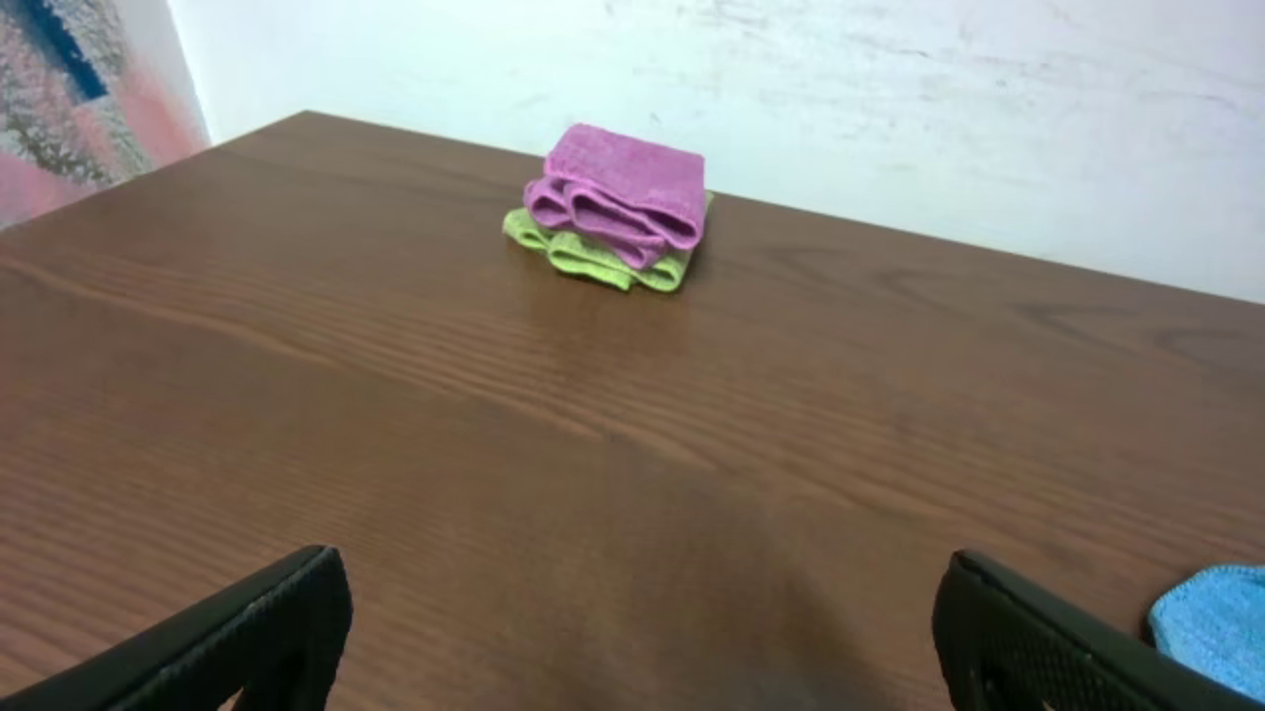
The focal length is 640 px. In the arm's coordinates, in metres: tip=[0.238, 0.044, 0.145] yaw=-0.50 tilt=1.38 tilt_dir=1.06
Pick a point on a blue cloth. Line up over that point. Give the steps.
Blue cloth: pixel (1210, 613)
Going straight down, the gripper lands: below the picture
Gap right in the picture: about 0.274 m
Gap up in the picture: about 0.105 m
Picture right, in the arm's axes = (cos(yaw), sin(yaw)) = (cos(-0.50), sin(-0.50)) = (0.878, -0.479)
Picture up, in the arm's axes = (-sin(yaw), cos(yaw)) = (0.479, 0.878)
Move = gap right * picture right + gap up * picture up = 0.274 * (0.878, -0.479) + 0.105 * (0.479, 0.878) = (0.291, -0.039) m
New position = tip + move = (0.238, 0.044) + (0.291, -0.039) = (0.529, 0.005) m
Distance to move = sqrt(0.291^2 + (-0.039)^2) = 0.294 m
Lined up before moving (within 0.02 m)? 0.294 >= 0.02, so no
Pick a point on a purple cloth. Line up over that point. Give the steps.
Purple cloth: pixel (621, 190)
Going straight down, the gripper lands: below the picture
Gap right in the picture: about -0.003 m
Gap up in the picture: about 0.350 m
Picture right, in the arm's axes = (cos(yaw), sin(yaw)) = (cos(-0.50), sin(-0.50)) = (0.878, -0.479)
Picture up, in the arm's axes = (-sin(yaw), cos(yaw)) = (0.479, 0.878)
Move = gap right * picture right + gap up * picture up = -0.003 * (0.878, -0.479) + 0.350 * (0.479, 0.878) = (0.165, 0.309) m
New position = tip + move = (0.238, 0.044) + (0.165, 0.309) = (0.403, 0.353) m
Distance to move = sqrt(0.165^2 + 0.309^2) = 0.350 m
Lined up before moving (within 0.02 m)? 0.350 >= 0.02, so no
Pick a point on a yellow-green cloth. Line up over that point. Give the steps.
Yellow-green cloth: pixel (578, 255)
Going straight down, the gripper lands: below the picture
Gap right in the picture: about -0.029 m
Gap up in the picture: about 0.339 m
Picture right, in the arm's axes = (cos(yaw), sin(yaw)) = (cos(-0.50), sin(-0.50)) = (0.878, -0.479)
Picture up, in the arm's axes = (-sin(yaw), cos(yaw)) = (0.479, 0.878)
Move = gap right * picture right + gap up * picture up = -0.029 * (0.878, -0.479) + 0.339 * (0.479, 0.878) = (0.137, 0.312) m
New position = tip + move = (0.238, 0.044) + (0.137, 0.312) = (0.375, 0.356) m
Distance to move = sqrt(0.137^2 + 0.312^2) = 0.341 m
Lined up before moving (within 0.02 m)? 0.341 >= 0.02, so no
